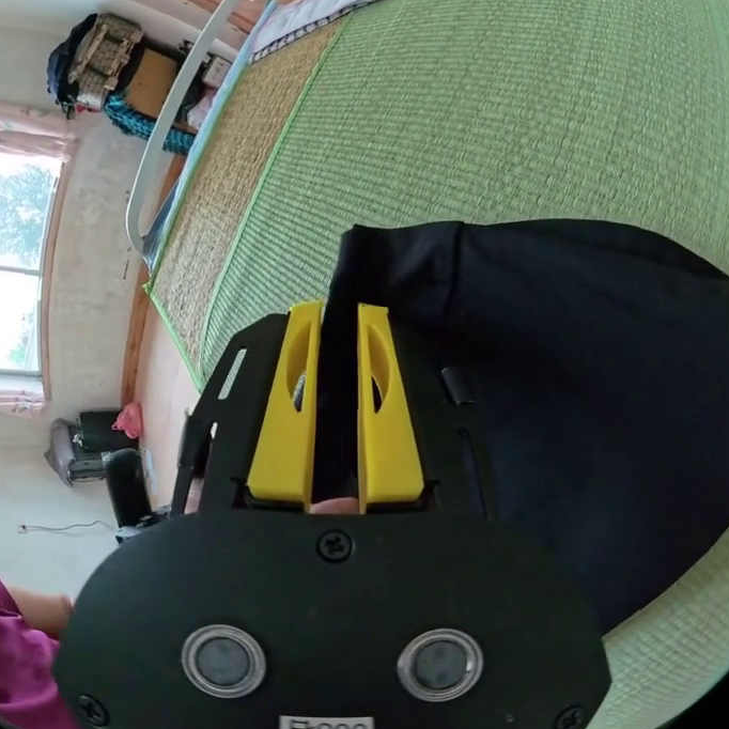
range the surface at (x=541, y=183) to the surface at (x=97, y=361)	439.8 cm
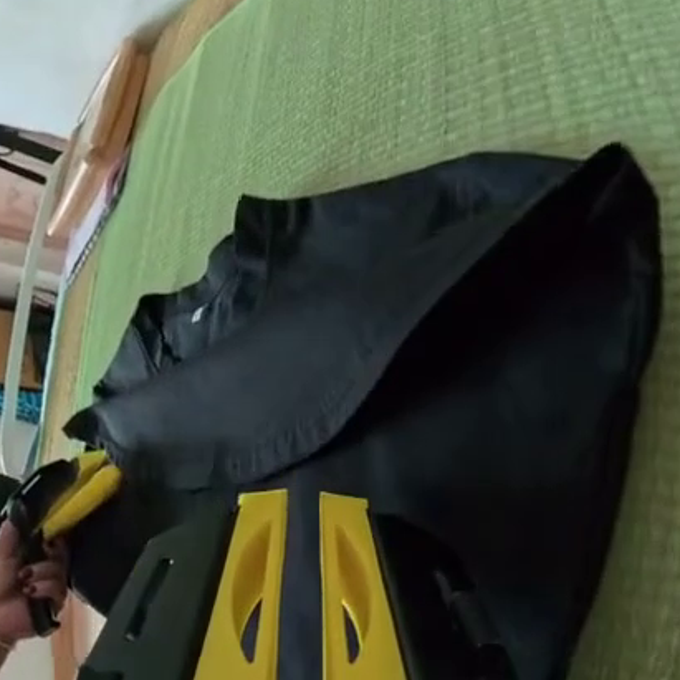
range the surface at (x=561, y=295) to the surface at (x=199, y=149)	58.7 cm
